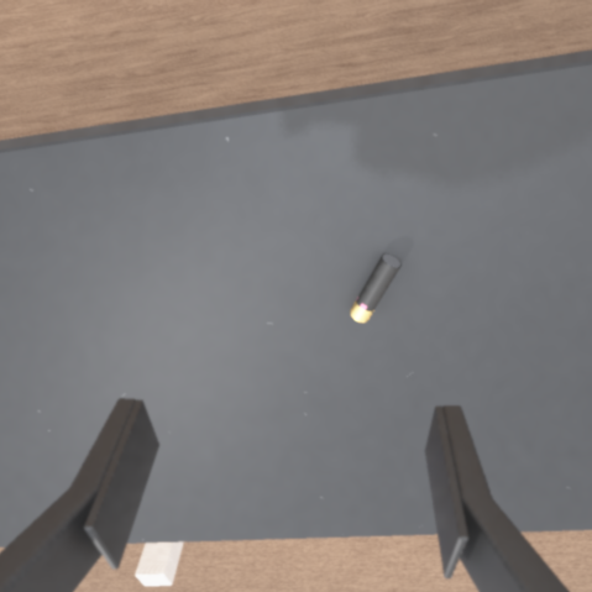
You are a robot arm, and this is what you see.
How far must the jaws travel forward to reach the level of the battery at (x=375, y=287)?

Close to 25.0cm.

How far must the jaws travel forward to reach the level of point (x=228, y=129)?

Close to 27.3cm.

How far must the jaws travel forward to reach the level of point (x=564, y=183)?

Close to 26.7cm.

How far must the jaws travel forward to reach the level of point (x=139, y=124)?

Close to 28.7cm.

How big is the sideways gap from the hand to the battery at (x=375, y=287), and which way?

Around 4.5cm to the right.

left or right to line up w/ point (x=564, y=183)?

Easy: right.

